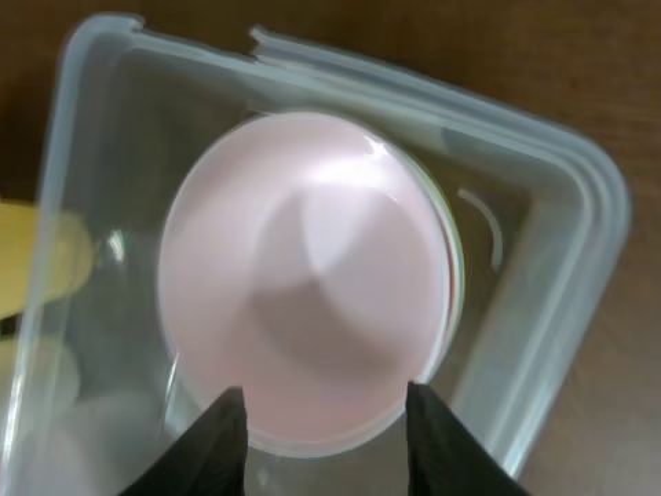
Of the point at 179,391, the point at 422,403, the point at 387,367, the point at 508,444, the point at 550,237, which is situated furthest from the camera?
the point at 179,391

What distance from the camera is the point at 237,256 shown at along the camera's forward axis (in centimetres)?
18.9

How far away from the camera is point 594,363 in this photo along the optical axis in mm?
198

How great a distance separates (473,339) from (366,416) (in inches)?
3.02

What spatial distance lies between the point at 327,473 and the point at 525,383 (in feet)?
0.56

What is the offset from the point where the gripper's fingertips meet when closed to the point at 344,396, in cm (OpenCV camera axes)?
(0.9, 2.3, 8.0)

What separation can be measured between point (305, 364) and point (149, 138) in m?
0.18

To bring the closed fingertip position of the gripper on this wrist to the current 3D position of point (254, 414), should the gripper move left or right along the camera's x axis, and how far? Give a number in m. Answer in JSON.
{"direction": "left", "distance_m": 0.027}

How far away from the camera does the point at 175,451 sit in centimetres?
6.4

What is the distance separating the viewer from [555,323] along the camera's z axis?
112 millimetres

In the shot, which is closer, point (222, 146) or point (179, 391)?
point (222, 146)

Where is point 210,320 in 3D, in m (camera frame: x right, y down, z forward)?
(-0.052, 0.031, 0.191)

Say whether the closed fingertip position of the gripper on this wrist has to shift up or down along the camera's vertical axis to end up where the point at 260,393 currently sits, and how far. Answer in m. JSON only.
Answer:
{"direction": "down", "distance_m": 0.025}

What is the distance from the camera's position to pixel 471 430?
219 millimetres

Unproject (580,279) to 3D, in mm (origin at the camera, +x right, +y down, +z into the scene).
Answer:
(60, 7, 109)

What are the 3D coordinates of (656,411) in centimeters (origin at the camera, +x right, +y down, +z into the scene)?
(13.7, 6.9, 19.1)

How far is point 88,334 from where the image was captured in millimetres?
309

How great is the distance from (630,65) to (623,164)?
0.129ft

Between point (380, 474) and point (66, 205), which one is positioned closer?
point (66, 205)

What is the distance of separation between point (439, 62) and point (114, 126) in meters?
0.15

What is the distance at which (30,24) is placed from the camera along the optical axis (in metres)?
0.30

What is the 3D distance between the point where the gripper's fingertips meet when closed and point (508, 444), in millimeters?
59

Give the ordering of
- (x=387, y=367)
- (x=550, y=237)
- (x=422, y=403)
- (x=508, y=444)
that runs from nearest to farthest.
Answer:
(x=422, y=403), (x=508, y=444), (x=387, y=367), (x=550, y=237)

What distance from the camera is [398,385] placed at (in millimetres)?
162

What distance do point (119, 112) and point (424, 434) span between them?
176 mm

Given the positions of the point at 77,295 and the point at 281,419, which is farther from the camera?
the point at 77,295

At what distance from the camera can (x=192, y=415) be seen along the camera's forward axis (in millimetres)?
282
